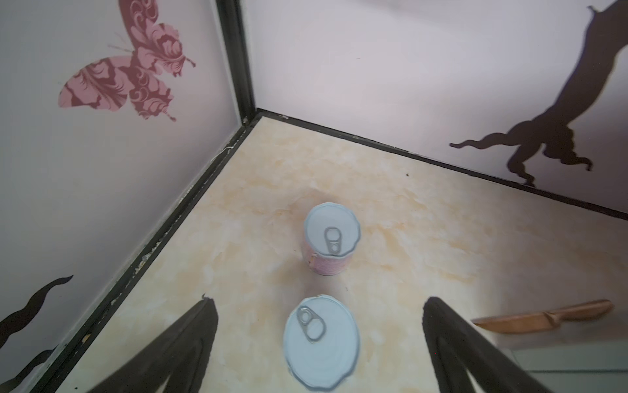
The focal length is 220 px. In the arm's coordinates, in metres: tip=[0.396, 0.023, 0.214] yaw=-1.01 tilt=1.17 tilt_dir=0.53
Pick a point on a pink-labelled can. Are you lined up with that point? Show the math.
Pink-labelled can: pixel (332, 224)
Going straight down, the gripper lands at: (304, 352)
Error right in the picture ≈ 0.032 m
Error up in the picture ≈ 0.128 m
Picture right, in the arm's axes = (cos(yaw), sin(yaw)) = (cos(-1.01), sin(-1.01)) = (0.532, -0.847)
Picture up, in the arm's axes = (-sin(yaw), cos(yaw)) = (0.847, 0.532)
Move = error right × picture right + error up × picture up = 0.032 × (0.532, -0.847) + 0.128 × (0.847, 0.532) = (0.125, 0.041) m
Goal = tip + move = (0.396, 0.023) + (0.125, 0.041) = (0.521, 0.064) m
Distance to move = √(0.125² + 0.041²) = 0.132 m
Lined up (within 0.02 m)? 0.132 ≥ 0.02, so no
